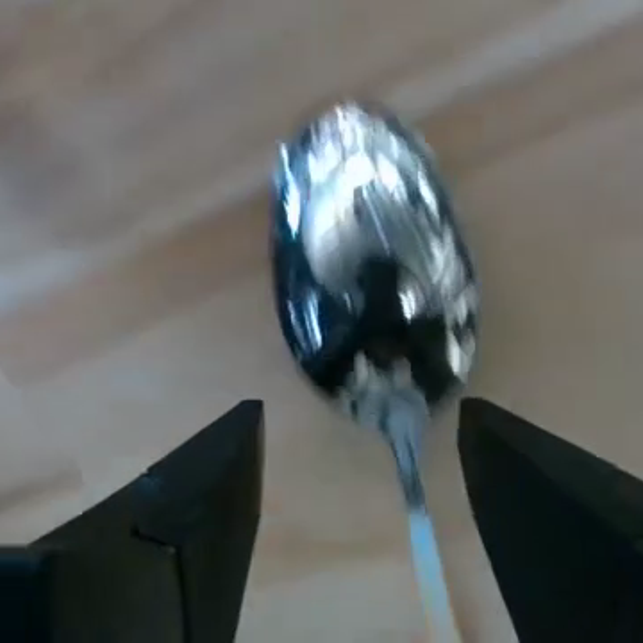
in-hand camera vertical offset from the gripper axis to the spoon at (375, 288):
0.028 m up.
